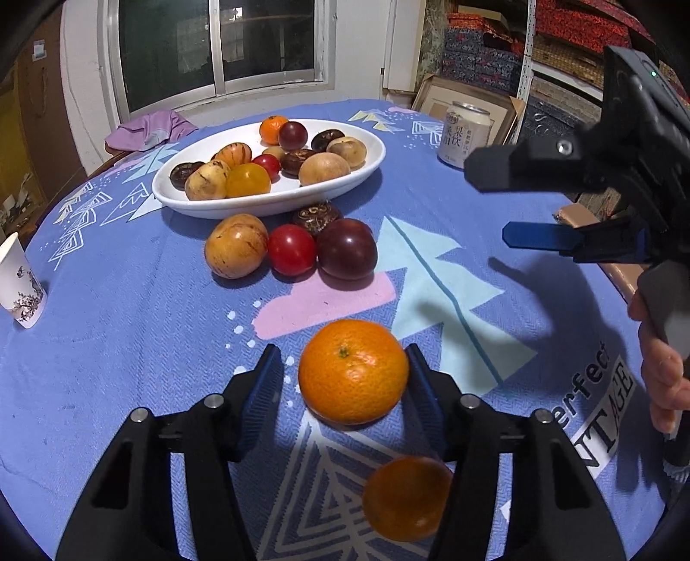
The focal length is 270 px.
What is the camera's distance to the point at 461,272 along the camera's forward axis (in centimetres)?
18.2

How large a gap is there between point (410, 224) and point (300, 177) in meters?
0.104

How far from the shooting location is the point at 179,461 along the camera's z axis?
3.63 inches

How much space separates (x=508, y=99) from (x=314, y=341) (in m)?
1.304

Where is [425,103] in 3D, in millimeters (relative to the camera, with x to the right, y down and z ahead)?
(477, -1015, 1185)

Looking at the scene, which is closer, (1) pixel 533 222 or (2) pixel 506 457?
(2) pixel 506 457

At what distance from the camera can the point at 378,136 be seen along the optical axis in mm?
378

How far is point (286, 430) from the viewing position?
0.111m

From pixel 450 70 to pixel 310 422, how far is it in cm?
175.4

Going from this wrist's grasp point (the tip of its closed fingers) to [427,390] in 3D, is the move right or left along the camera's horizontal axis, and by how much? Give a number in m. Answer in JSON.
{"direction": "right", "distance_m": 0.030}

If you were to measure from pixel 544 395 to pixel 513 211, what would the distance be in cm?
21.7

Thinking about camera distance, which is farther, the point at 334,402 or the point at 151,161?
the point at 151,161

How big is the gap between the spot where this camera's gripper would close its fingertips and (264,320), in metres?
0.052

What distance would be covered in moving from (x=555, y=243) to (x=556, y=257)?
10.0 cm

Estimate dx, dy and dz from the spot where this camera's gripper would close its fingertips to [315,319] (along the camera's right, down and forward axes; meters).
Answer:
(-0.015, -0.014, 0.023)

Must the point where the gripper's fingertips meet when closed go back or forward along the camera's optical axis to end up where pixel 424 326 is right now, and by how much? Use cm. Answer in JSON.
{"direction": "forward", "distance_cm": 2.1}

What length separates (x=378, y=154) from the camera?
245mm

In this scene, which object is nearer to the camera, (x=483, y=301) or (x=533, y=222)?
(x=483, y=301)

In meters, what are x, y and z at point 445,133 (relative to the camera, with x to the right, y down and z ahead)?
(0.140, -0.203, 0.295)

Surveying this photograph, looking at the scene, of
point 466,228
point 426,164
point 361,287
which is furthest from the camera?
point 426,164

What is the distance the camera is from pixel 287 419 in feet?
0.377

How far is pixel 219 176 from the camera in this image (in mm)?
195

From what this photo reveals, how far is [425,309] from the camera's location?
6.31 inches

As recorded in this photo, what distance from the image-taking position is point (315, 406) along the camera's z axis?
0.321 ft

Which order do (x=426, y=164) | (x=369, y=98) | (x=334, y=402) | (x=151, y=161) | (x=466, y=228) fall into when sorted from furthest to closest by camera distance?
(x=369, y=98) > (x=151, y=161) > (x=426, y=164) > (x=466, y=228) > (x=334, y=402)

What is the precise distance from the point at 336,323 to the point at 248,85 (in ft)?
4.823

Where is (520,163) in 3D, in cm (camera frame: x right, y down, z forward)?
(5.9, -3.9, 6.5)
